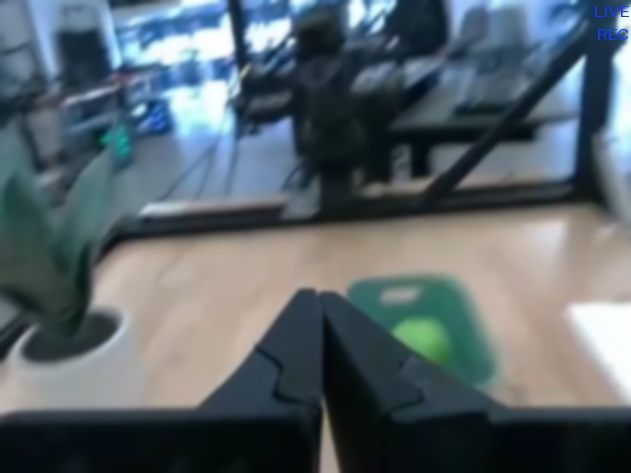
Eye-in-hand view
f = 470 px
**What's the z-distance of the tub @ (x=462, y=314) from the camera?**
0.422 m

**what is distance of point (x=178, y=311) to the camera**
0.541 m

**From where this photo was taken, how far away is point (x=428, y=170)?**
1.099 m

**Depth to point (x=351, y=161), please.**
0.721 m

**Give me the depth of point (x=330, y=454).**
0.338 m

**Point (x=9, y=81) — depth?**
3.759 m

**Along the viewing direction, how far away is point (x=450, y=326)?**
0.431 m

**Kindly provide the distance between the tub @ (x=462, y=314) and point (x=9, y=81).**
4.510 m

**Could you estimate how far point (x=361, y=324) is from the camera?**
0.087 m

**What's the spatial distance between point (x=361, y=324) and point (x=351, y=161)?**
0.648 m

